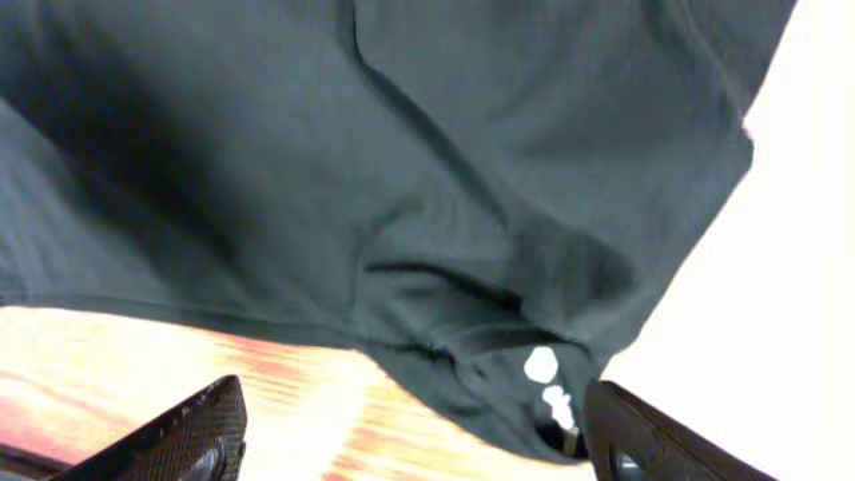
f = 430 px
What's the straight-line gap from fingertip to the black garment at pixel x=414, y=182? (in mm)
Something like 150 mm.
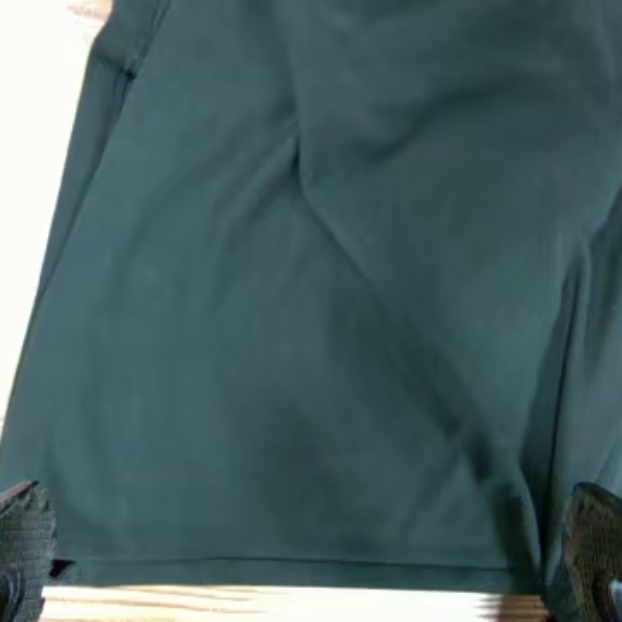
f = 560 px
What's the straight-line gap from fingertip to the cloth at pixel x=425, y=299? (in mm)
Something like 247 mm.
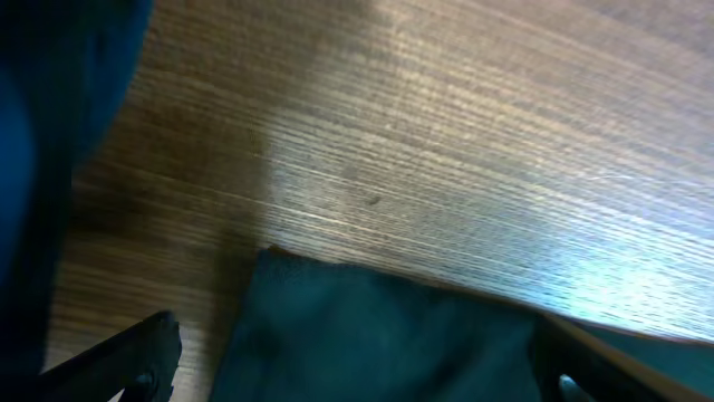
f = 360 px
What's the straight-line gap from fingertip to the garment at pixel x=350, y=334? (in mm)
Something like 44 mm.
